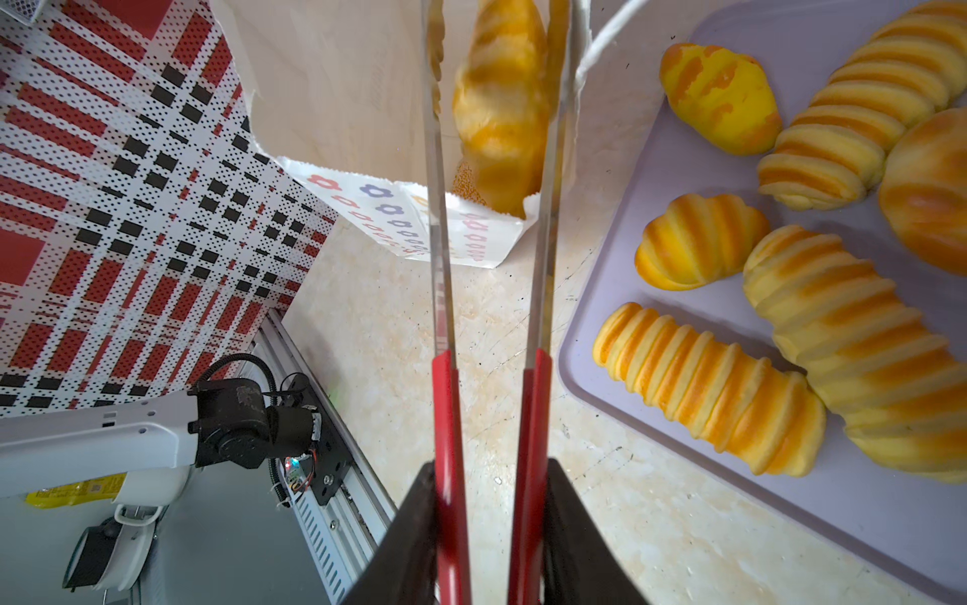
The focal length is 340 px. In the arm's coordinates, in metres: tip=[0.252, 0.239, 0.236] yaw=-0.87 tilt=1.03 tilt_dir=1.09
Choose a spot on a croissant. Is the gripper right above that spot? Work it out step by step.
Croissant: pixel (743, 406)
Going straight down, the gripper lands at: (486, 489)
Gap right in the picture ~ 0.076 m
Gap up in the picture ~ 0.036 m
Picture right, in the arm's axes = (cos(yaw), sin(yaw)) = (cos(-0.87), sin(-0.87)) = (0.645, -0.764)
Picture up, in the arm's axes = (-sin(yaw), cos(yaw)) = (0.764, 0.645)
Move = gap right * picture right + gap up * picture up = 0.076 * (0.645, -0.764) + 0.036 * (0.764, 0.645) = (0.077, -0.035) m
Goal = tip + move = (0.252, 0.239) + (0.077, -0.035) = (0.329, 0.204) m
Length of the move = sqrt(0.077**2 + (-0.035)**2) = 0.085 m
Lined up (within 0.02 m)? 0.085 >= 0.02, so no
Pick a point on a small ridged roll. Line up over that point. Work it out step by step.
Small ridged roll: pixel (700, 240)
Going straight down, the gripper lands at: (486, 489)
Gap right in the picture ~ 0.079 m
Gap up in the picture ~ 0.143 m
Picture right, in the arm's axes = (cos(yaw), sin(yaw)) = (cos(-0.87), sin(-0.87)) = (0.645, -0.764)
Picture up, in the arm's axes = (-sin(yaw), cos(yaw)) = (0.764, 0.645)
Move = gap right * picture right + gap up * picture up = 0.079 * (0.645, -0.764) + 0.143 * (0.764, 0.645) = (0.160, 0.032) m
Goal = tip + move = (0.252, 0.239) + (0.160, 0.032) = (0.412, 0.271) m
Length of the move = sqrt(0.160**2 + 0.032**2) = 0.163 m
Lined up before the move (within 0.02 m)? 0.163 >= 0.02, so no
